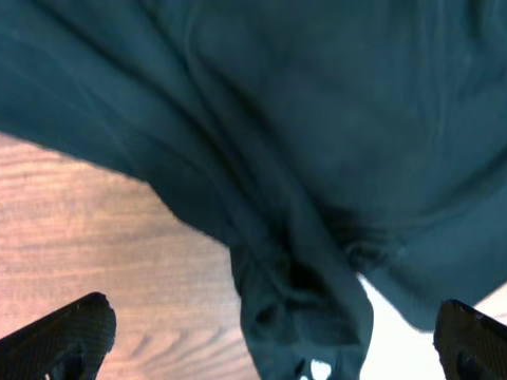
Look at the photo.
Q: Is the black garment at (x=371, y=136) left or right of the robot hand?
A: Right
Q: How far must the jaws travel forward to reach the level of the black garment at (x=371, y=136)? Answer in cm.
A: 13.6 cm
